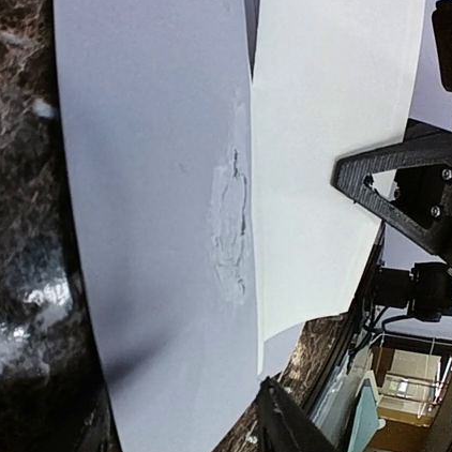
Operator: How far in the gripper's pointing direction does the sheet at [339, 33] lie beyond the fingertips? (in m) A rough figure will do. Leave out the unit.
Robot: 0.10
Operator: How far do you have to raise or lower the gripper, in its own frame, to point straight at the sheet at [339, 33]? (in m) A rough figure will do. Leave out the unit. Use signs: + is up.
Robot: 0.10
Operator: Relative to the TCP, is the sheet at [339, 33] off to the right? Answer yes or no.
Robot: yes
